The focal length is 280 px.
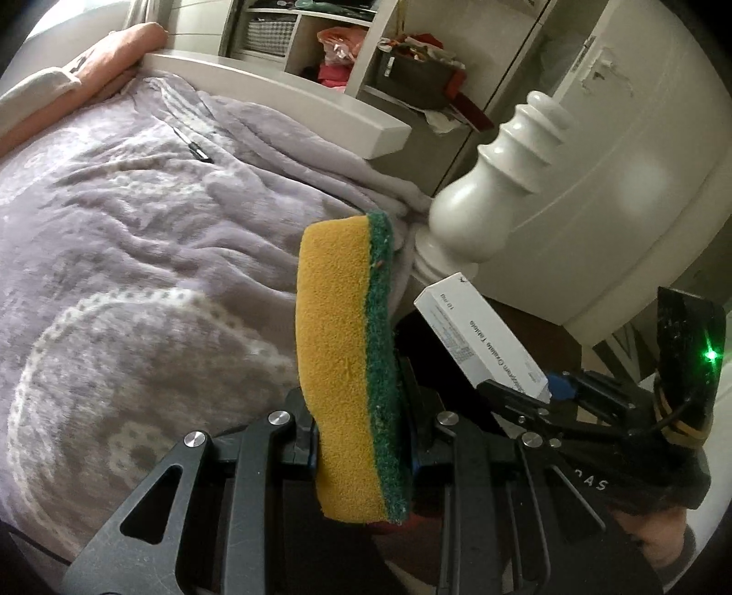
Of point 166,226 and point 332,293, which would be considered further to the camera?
point 166,226

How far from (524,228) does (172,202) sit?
937mm

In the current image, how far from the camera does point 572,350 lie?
112.7cm

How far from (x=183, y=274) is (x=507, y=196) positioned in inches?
11.57

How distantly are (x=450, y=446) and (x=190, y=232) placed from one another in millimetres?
257

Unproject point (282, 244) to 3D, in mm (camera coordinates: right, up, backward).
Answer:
(-66, 46, -227)

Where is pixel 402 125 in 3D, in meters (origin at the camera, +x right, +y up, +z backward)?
(0.047, 0.195, -0.272)

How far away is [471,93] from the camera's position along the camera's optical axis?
0.69m

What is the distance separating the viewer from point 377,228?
0.08 meters

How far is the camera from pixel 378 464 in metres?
0.07

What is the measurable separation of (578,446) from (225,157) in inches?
15.56

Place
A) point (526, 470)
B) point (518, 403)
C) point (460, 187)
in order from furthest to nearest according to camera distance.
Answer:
point (460, 187), point (518, 403), point (526, 470)

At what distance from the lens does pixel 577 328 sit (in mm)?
1159

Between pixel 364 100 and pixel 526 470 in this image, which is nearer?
pixel 526 470

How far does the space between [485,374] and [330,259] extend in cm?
13.0

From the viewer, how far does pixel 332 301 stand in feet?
0.27

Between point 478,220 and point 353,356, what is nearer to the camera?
point 353,356

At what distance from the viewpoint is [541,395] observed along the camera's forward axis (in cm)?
15.9

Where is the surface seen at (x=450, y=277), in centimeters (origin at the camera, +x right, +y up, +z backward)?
(6.3, 1.5, -19.1)

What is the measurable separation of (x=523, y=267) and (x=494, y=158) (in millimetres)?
867

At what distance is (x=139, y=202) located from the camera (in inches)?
8.38

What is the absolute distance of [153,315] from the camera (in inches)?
6.45

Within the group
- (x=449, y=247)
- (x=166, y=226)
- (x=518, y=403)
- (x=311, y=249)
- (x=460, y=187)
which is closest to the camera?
(x=311, y=249)
